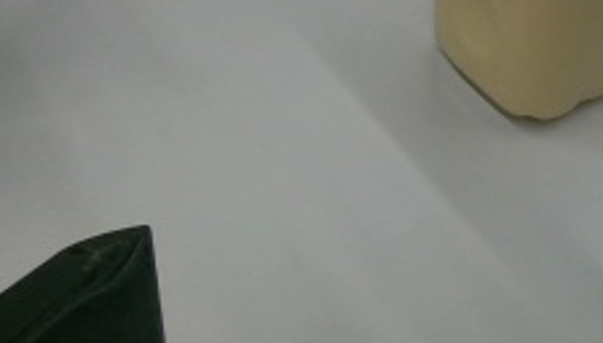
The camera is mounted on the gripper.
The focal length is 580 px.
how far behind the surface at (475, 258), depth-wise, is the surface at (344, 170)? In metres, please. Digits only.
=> 0.037
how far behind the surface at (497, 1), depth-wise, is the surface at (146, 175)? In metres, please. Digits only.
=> 0.047
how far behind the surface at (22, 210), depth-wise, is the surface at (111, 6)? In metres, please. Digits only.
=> 0.086
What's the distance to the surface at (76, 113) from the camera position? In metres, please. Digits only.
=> 0.297
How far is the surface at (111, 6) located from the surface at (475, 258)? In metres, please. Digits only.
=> 0.250
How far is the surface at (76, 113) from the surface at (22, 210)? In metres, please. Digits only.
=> 0.056
